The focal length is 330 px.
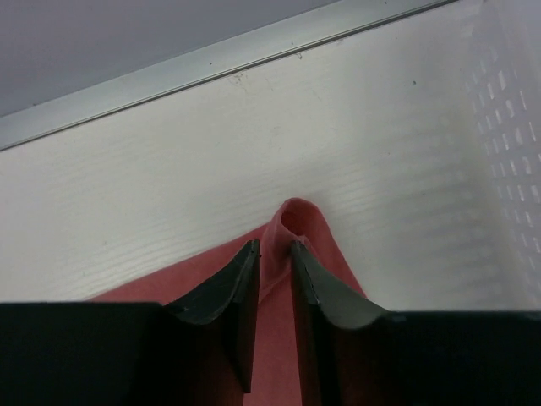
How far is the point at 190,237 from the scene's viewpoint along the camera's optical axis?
0.195 m

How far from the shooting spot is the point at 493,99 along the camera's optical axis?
180mm

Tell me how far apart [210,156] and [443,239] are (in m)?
0.139

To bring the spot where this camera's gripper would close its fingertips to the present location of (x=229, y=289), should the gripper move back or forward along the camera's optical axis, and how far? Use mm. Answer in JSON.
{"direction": "back", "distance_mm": 61}

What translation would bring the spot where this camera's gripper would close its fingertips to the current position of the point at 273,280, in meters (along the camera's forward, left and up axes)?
(0.028, 0.001, -0.020)

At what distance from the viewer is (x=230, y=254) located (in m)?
0.191

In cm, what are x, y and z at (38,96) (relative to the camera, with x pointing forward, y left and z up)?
(21.1, 15.3, 7.2)

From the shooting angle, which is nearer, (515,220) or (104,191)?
(515,220)

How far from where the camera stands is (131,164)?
19.9 cm

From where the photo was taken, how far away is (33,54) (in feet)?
0.587

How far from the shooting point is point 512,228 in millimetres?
177

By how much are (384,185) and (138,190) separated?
0.471ft

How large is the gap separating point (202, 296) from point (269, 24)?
0.182 meters

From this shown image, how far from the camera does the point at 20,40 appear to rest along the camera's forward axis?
0.168 meters

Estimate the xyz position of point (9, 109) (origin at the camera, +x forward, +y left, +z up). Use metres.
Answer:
(0.215, 0.175, 0.065)

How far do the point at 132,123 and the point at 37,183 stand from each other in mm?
72

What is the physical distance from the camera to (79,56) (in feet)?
0.622

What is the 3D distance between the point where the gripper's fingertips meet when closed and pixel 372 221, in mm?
66

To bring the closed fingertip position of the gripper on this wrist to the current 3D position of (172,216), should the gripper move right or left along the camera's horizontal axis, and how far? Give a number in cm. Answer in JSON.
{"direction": "left", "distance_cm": 6.0}

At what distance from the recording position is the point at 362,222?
0.610 feet

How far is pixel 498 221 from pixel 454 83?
79 millimetres

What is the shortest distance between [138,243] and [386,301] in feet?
0.485

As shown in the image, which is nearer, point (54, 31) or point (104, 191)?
point (54, 31)

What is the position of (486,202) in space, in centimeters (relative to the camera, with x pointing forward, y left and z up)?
(17.9, -11.4, 0.3)
